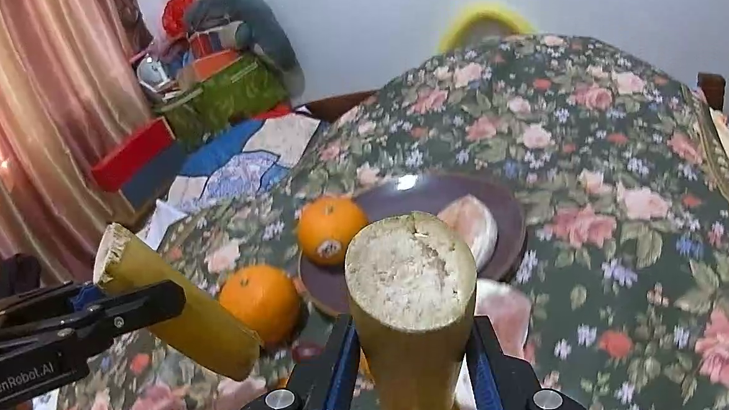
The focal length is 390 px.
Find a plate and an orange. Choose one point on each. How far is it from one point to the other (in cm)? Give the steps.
Plate: pixel (432, 191), depth ≈ 38.1 cm
Orange: pixel (328, 222), depth ≈ 31.1 cm
Gap across the image ≈ 9.5 cm
Depth gap = 38.1 - 31.1 = 7.0 cm
Total distance = sqrt(gap across the image^2 + depth gap^2) = sqrt(9.5^2 + 7.0^2) = 11.8 cm
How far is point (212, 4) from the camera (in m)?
1.333
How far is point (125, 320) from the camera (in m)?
0.134
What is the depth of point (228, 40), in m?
1.414
